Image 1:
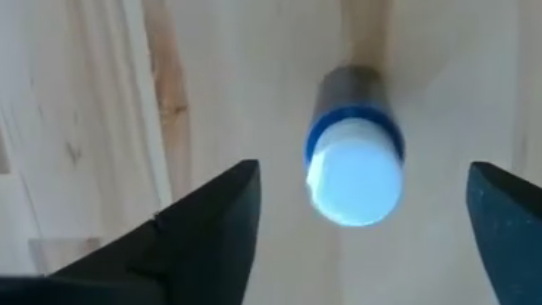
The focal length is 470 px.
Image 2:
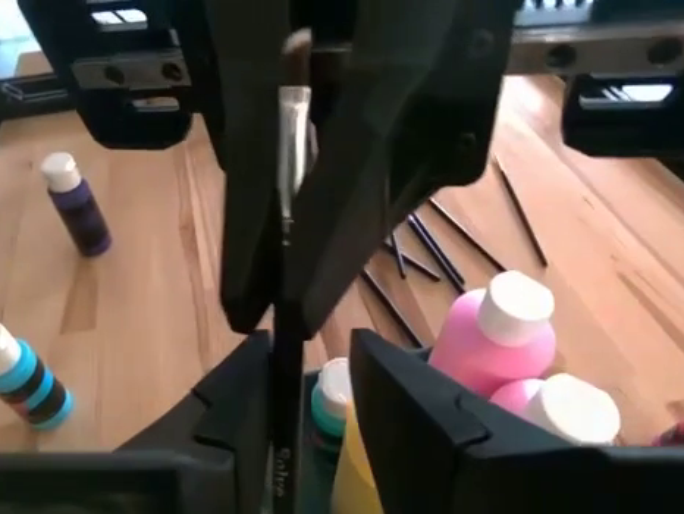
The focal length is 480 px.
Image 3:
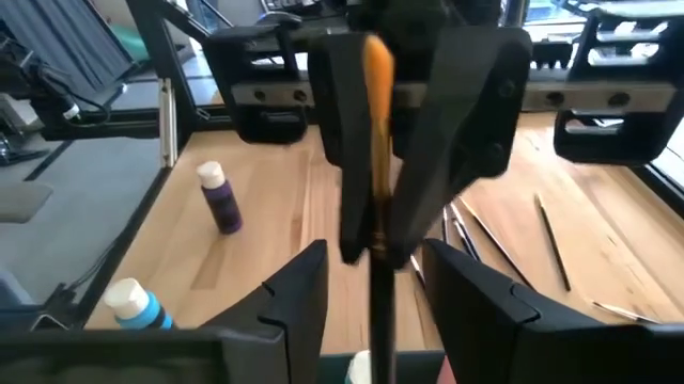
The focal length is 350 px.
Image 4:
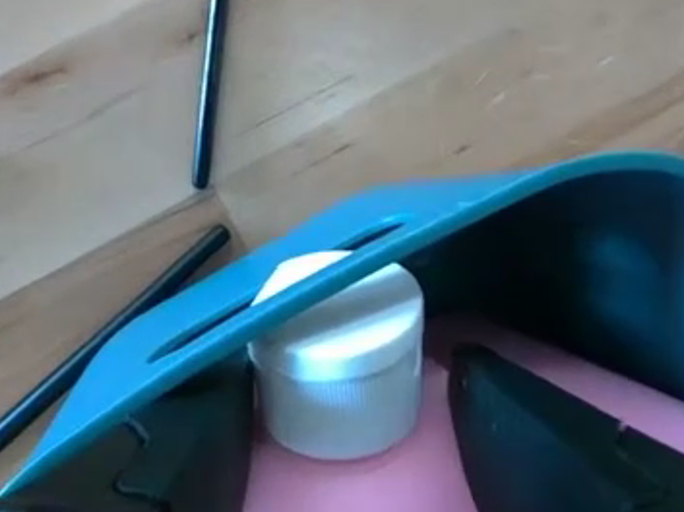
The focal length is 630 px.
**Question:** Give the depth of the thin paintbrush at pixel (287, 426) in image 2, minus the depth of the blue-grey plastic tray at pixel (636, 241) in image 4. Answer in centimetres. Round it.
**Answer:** -3

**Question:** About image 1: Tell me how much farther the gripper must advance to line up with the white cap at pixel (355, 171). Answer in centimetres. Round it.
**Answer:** 2

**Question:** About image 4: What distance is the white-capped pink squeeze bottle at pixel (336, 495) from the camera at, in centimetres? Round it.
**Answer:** 10

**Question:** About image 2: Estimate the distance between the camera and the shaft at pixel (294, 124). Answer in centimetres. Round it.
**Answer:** 9

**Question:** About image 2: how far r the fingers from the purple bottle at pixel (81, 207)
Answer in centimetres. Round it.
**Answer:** 36

